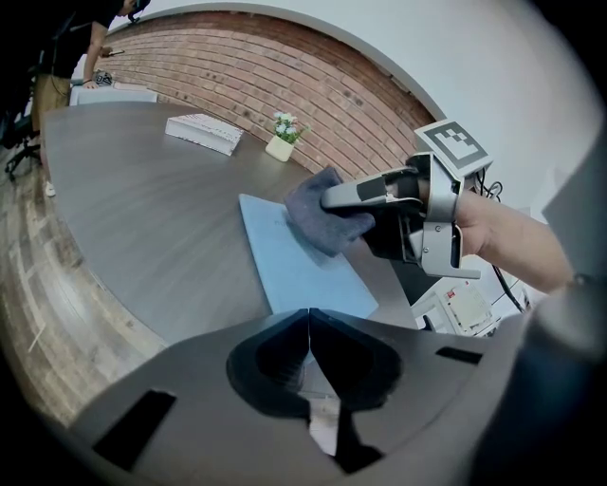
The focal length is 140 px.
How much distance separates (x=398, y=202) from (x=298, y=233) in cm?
13.8

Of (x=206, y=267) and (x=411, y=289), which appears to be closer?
(x=206, y=267)

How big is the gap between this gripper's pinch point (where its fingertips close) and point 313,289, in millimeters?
43

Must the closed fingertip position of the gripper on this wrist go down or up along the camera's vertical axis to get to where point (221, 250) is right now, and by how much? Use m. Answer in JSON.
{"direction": "up", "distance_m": 0.044}

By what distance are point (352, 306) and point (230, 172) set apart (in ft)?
0.999

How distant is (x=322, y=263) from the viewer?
0.642 ft

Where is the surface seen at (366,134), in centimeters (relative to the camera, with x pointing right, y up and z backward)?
(30.5, 53.9, -59.8)

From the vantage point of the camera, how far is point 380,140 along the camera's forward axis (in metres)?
0.602

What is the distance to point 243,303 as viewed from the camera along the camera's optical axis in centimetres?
10.5

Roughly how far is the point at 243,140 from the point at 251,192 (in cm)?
40.2

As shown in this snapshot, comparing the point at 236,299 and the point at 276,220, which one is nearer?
the point at 236,299

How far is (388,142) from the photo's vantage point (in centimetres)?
60.0

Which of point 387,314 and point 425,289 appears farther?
point 425,289

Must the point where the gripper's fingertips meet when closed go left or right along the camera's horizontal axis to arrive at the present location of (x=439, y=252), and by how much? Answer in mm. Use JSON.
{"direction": "right", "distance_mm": 113}

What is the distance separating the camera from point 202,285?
0.094 meters

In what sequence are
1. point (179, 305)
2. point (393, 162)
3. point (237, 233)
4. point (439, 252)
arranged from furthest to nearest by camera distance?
point (393, 162) → point (237, 233) → point (439, 252) → point (179, 305)

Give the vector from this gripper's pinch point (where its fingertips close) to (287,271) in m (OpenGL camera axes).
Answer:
(-0.028, 0.020, -0.040)

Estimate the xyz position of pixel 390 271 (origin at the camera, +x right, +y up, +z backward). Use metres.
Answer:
(0.243, -0.092, -0.375)

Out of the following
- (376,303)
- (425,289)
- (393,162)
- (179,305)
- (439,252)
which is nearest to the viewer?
(179,305)

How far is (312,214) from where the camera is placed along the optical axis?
0.161 metres

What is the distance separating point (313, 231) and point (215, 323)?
0.124 meters

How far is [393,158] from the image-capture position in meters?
0.639

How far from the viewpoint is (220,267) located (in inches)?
4.47

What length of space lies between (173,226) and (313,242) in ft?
0.479

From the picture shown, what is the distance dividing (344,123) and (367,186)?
0.707 m

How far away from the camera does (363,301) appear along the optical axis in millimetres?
185

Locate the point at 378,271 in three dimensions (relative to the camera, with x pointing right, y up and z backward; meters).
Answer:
(0.178, -0.076, -0.326)
